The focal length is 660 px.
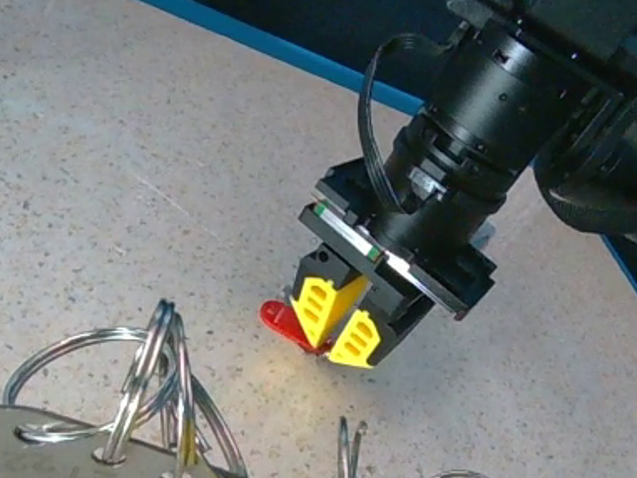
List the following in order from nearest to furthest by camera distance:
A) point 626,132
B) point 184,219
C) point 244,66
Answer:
point 626,132 → point 184,219 → point 244,66

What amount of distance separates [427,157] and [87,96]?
286mm

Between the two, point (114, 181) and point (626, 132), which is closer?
point (626, 132)

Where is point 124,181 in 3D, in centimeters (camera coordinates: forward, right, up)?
(42.2, -12.3, 3.6)

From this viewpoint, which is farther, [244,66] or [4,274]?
[244,66]

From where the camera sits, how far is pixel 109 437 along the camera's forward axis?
121 mm

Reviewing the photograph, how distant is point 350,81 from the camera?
0.744 m

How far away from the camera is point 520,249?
64.1 cm

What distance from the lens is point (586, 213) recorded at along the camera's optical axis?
0.927 ft

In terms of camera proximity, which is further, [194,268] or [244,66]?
[244,66]

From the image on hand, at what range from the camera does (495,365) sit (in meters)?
0.477

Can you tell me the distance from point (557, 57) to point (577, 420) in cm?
32.0

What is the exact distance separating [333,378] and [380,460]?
56 mm

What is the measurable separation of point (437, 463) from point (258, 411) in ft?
0.377

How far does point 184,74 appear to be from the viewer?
0.560 meters

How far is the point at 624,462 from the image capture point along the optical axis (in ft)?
1.532

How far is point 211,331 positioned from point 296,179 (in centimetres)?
19.4

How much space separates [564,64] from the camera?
0.254 meters

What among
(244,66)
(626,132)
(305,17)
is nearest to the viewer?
(626,132)

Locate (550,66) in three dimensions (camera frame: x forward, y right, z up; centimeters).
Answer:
(25.3, 8.9, 6.6)

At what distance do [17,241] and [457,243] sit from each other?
225mm

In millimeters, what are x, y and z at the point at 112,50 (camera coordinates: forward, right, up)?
(530, -161, 147)

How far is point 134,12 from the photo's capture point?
0.596m
